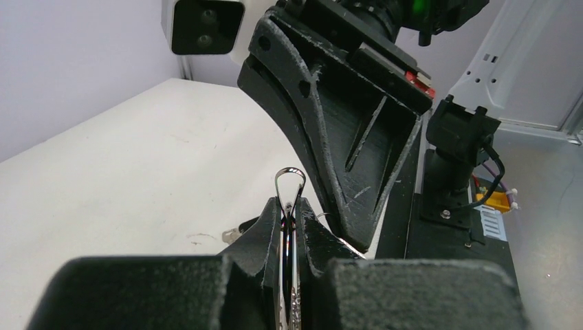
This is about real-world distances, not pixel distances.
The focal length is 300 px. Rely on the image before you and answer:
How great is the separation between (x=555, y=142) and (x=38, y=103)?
3.535 ft

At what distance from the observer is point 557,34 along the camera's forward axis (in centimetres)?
57.4

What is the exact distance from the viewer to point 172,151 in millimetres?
592

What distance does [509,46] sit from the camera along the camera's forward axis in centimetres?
36.4

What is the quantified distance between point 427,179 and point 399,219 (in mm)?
99

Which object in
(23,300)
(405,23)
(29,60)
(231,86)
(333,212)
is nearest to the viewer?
(333,212)

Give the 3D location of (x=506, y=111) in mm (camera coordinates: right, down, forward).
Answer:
(486, -131, 679)

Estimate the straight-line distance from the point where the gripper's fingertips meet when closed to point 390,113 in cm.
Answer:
7.3

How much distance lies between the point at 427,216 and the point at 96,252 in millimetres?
466

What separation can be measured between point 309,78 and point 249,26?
2.69 inches

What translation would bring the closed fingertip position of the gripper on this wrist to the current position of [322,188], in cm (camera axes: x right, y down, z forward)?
(1.5, -0.8, -0.2)

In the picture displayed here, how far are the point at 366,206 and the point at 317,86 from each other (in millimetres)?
69

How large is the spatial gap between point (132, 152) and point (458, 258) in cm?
59.3

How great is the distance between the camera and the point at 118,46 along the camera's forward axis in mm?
731

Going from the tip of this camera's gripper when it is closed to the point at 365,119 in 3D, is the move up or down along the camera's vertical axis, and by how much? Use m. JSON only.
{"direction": "up", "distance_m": 0.044}

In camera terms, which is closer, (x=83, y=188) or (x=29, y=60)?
(x=83, y=188)

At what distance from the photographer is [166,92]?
822mm

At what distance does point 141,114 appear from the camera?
2.368 ft

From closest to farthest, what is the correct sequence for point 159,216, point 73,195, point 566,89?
point 159,216 < point 73,195 < point 566,89

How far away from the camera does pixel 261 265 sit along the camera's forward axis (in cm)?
6.8

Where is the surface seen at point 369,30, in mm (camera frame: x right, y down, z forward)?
(40, -74, 161)

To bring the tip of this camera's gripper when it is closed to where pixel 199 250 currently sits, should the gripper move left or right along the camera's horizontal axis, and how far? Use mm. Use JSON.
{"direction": "left", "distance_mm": 126}

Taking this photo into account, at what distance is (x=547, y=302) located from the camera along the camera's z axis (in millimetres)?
344

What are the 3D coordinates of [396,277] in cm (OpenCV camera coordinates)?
(1.1, 1.2, 3.2)

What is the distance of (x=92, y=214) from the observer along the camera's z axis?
1.490 feet

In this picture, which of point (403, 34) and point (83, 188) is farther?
point (403, 34)

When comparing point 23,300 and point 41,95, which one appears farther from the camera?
point 41,95
